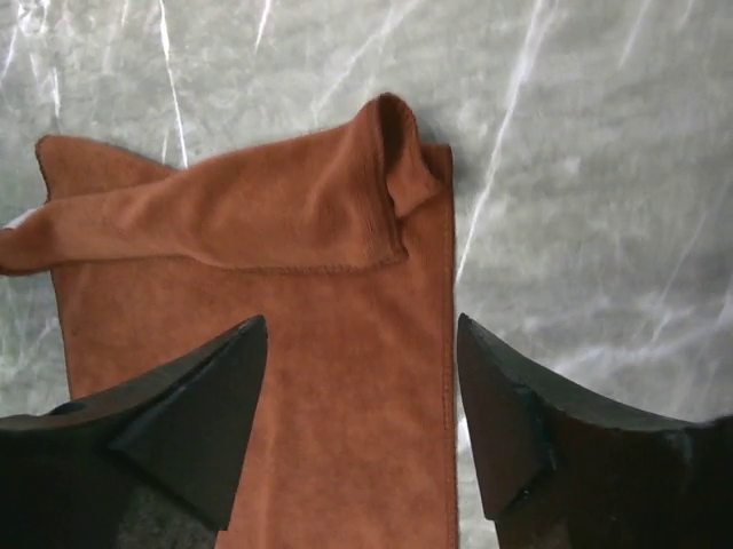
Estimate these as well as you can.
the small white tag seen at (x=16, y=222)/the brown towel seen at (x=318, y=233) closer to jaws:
The brown towel
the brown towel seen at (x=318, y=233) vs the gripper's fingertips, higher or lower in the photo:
Higher
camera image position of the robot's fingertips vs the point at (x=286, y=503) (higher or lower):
Higher
